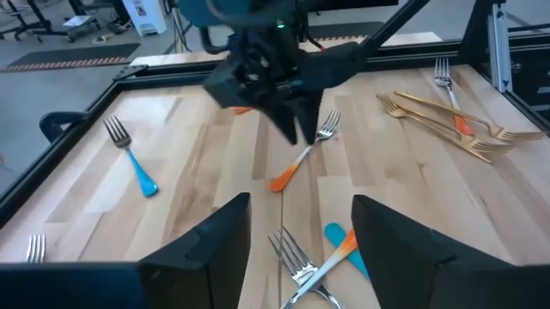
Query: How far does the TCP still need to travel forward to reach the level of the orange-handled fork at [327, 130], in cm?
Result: About 32.7 cm, forward only.
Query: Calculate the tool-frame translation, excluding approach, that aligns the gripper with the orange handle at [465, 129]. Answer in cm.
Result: The sideways and vertical offset from the gripper's axis to the orange handle at [465, 129] is 26.4 cm to the right and 4.4 cm down.
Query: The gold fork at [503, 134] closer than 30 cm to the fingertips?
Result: No.
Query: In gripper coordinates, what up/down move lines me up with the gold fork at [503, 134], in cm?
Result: The gripper's vertical error to the gold fork at [503, 134], expressed in its own frame, is 4.6 cm down.
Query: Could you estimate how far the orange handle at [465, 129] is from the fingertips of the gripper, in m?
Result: That's about 0.400 m.
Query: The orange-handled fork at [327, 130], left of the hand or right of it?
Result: Right!
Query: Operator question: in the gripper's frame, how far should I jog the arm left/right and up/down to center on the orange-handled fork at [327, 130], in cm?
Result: Shift 6.7 cm to the right and 5.3 cm down.
